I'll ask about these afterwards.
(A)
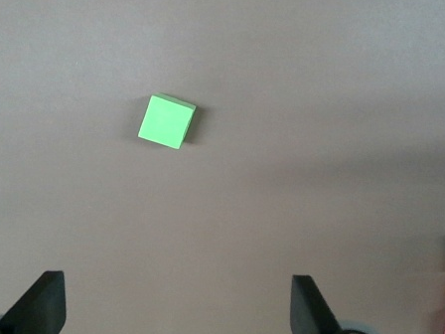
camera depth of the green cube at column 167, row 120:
0.517 m
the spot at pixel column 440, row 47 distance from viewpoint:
0.552 m
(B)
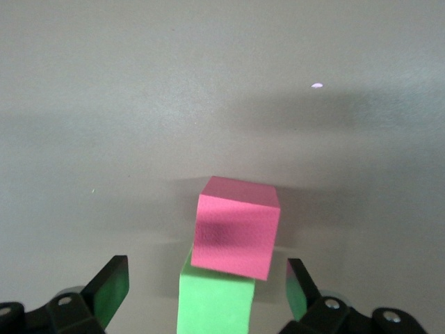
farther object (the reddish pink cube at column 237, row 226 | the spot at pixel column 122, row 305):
the spot at pixel column 122, row 305
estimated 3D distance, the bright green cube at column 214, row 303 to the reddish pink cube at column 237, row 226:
0.070 m
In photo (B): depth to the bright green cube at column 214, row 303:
0.216 m
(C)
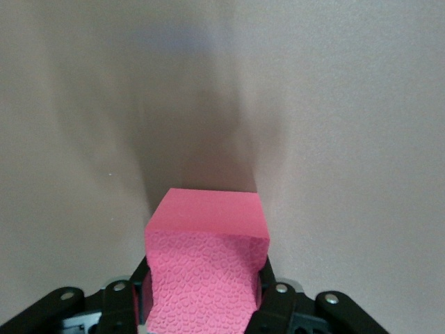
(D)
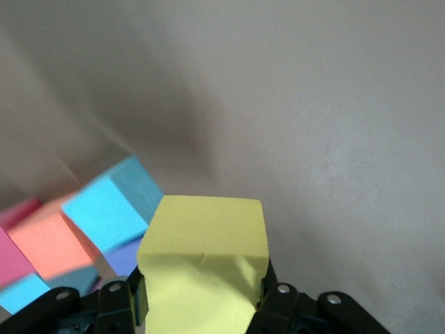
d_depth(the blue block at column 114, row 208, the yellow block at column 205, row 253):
0.115 m
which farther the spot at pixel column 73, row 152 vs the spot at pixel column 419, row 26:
the spot at pixel column 73, row 152
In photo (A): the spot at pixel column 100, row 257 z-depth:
0.628 m
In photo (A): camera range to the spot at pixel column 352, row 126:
0.578 m
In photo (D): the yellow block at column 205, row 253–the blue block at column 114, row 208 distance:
0.146 m
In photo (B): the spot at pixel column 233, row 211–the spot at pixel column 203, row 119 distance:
0.091 m
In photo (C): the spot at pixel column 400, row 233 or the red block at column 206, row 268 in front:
the red block at column 206, row 268
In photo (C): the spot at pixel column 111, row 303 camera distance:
0.101 m
